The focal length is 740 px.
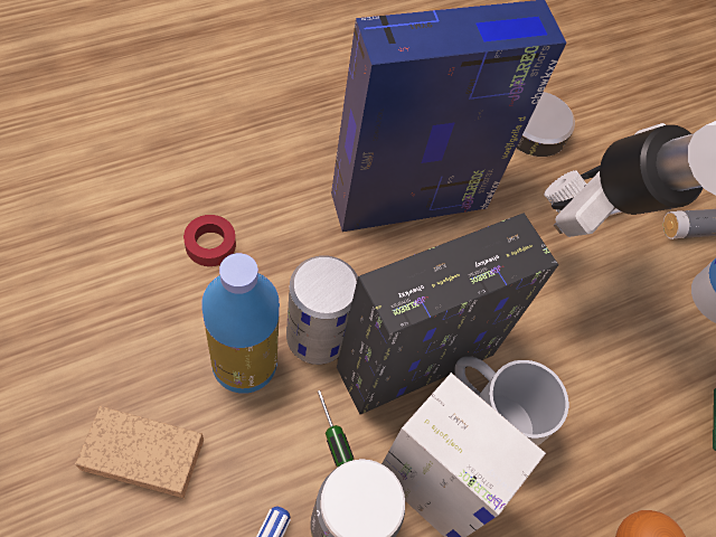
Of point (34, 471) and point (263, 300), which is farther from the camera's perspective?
point (34, 471)

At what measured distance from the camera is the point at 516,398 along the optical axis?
0.769 metres

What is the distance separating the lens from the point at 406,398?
76.8 centimetres

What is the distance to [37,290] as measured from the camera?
0.779 metres

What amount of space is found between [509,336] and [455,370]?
0.106m

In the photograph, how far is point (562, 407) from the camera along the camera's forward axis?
2.248 ft

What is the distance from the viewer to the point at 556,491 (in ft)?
2.424

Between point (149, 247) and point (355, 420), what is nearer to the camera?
point (355, 420)

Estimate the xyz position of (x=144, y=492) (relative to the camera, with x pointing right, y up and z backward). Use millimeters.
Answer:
(-200, -210, -695)

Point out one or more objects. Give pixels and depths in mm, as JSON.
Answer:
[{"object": "box", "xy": [440, 310], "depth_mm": 589}, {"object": "can", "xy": [319, 308], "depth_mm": 671}, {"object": "gear", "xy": [565, 187], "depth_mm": 728}]

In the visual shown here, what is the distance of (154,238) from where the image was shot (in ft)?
2.703

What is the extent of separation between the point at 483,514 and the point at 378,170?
1.152 feet

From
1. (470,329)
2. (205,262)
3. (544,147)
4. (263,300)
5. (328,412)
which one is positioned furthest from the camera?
(544,147)

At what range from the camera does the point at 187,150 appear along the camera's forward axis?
2.905 ft

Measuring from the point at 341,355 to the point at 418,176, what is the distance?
20.9cm

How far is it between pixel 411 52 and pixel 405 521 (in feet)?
1.422

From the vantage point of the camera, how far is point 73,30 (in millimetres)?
955

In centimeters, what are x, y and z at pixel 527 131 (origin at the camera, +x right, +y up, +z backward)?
(20.9, 16.9, -91.3)
